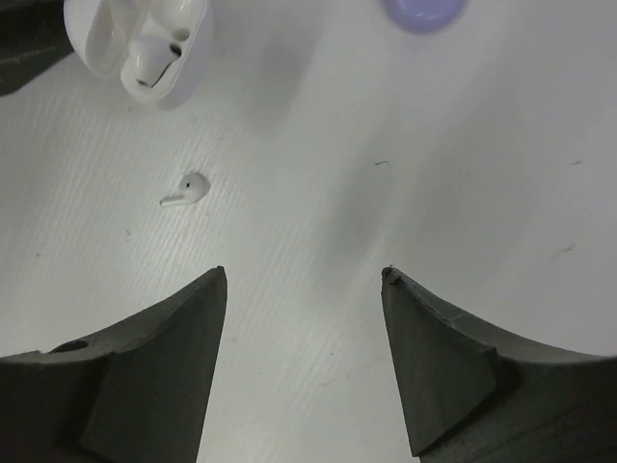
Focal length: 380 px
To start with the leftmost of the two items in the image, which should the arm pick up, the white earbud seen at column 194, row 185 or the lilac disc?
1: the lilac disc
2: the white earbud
2: the white earbud
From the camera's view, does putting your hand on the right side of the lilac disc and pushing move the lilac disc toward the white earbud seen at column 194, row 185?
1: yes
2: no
1: yes
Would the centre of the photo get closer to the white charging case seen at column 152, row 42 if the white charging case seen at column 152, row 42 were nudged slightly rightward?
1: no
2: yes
2: yes
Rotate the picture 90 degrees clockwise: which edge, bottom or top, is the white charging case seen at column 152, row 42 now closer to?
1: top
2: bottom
1: top
